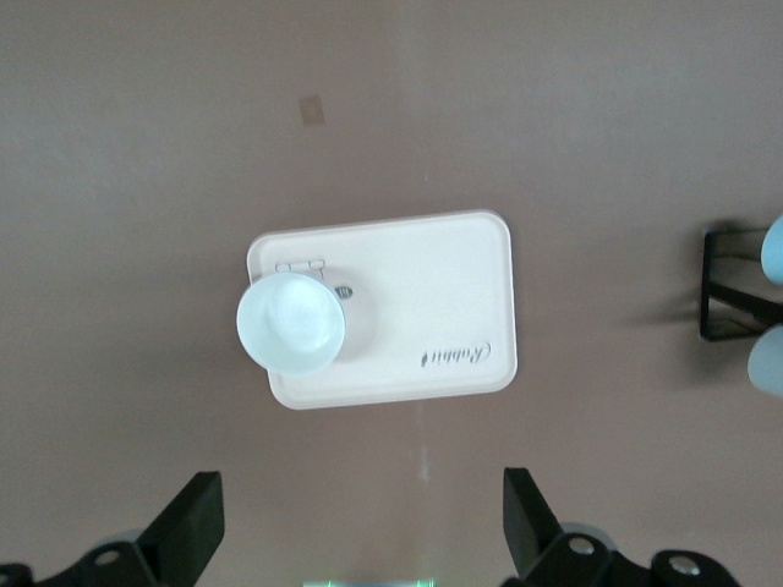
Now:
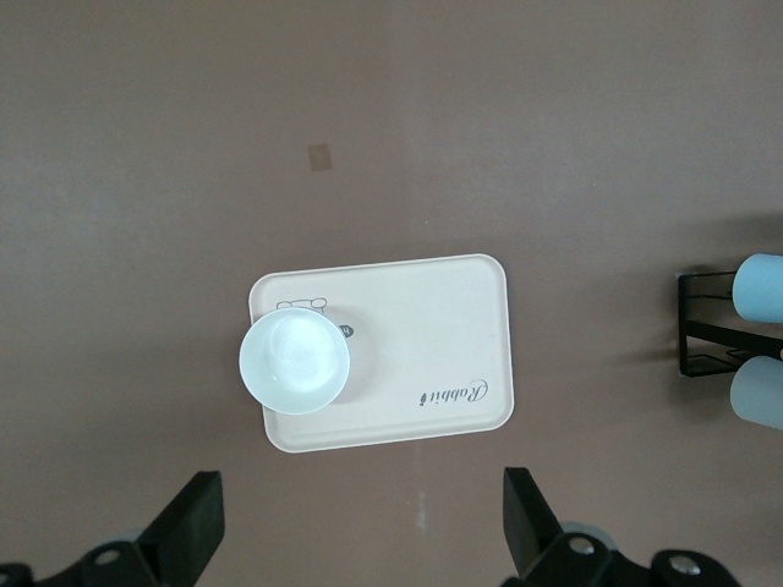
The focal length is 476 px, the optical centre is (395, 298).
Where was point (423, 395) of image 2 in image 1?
[425, 356]
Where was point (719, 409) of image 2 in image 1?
[739, 373]
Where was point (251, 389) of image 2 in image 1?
[250, 352]
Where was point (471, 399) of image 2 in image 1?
[474, 360]
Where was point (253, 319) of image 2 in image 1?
[252, 279]
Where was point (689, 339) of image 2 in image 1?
[712, 301]
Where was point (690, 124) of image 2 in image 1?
[733, 54]
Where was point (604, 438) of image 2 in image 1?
[613, 400]
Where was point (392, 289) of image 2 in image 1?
[391, 249]
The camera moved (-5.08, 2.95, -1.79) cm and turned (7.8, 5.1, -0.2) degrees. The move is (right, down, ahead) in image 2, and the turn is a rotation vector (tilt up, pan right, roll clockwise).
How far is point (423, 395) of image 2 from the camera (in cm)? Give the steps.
In image 1: (425, 356)
Lens distortion: small
Without the rotation = (425, 356) rotated by (-7.8, -5.1, 0.2) degrees = (382, 423)
Parallax in x = 382 - 423 = -41 px
Pixels from centre = 382 - 395 = -13 px
Depth = (focal length × move right - pixels from centre × move ahead) / parallax = (476 × (-5.08) - (-13) × (-1.79)) / (-41) = (-2418.08 - 23.27) / (-41) = -2441.35 / (-41) = 59.5 cm
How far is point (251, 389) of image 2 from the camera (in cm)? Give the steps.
In image 1: (250, 352)
Lens distortion: small
Without the rotation = (250, 352) rotated by (-7.8, -5.1, 0.2) degrees = (197, 421)
Parallax in x = 197 - 251 = -54 px
Pixels from centre = 197 - 395 = -198 px
Depth = (focal length × move right - pixels from centre × move ahead) / parallax = (476 × (-5.08) - (-198) × (-1.79)) / (-54) = (-2418.08 - 354.42) / (-54) = -2772.5 / (-54) = 51.3 cm
